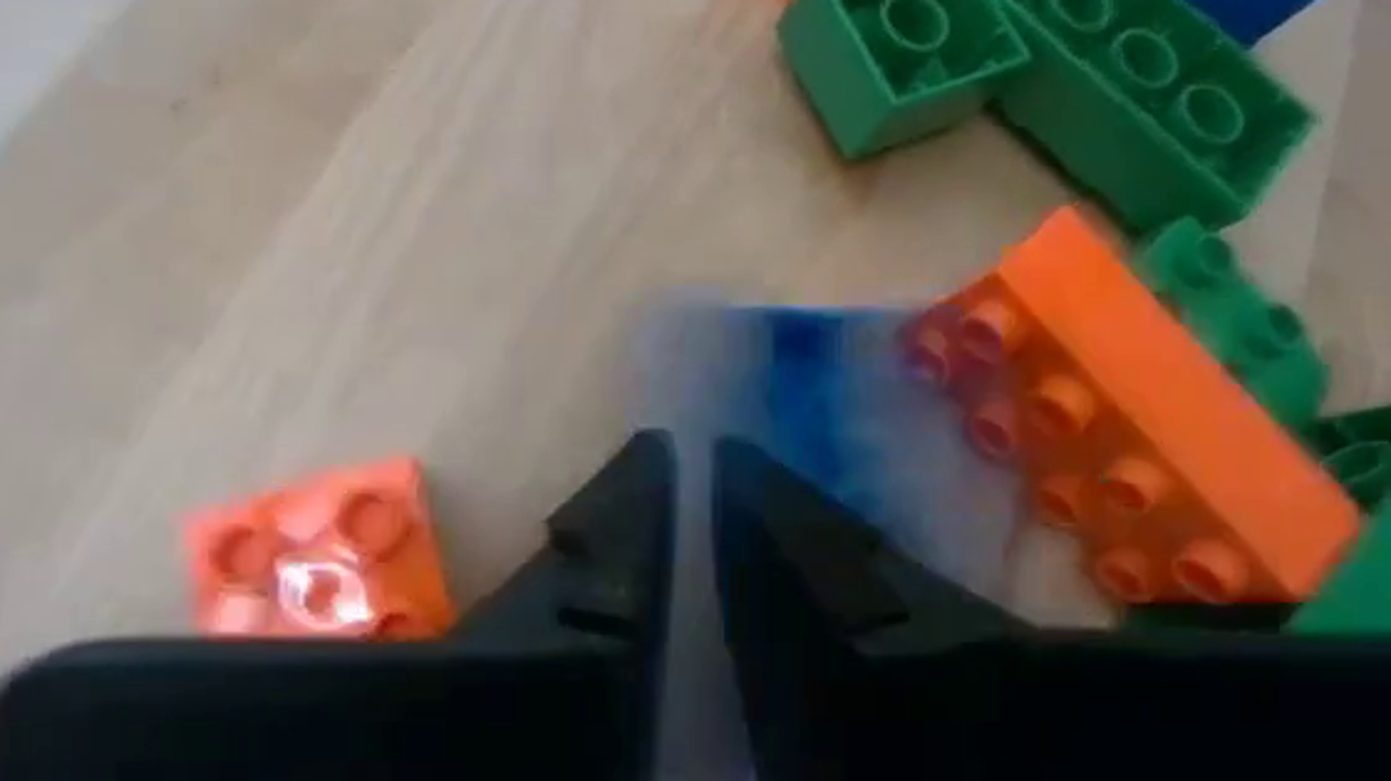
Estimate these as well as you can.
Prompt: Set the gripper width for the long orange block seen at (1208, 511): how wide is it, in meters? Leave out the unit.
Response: 0.036

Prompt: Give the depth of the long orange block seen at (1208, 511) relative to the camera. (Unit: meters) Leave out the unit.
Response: 0.117

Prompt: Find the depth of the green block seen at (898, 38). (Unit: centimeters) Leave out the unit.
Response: 14.3

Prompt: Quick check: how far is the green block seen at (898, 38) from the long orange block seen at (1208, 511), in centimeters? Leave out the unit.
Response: 9.1

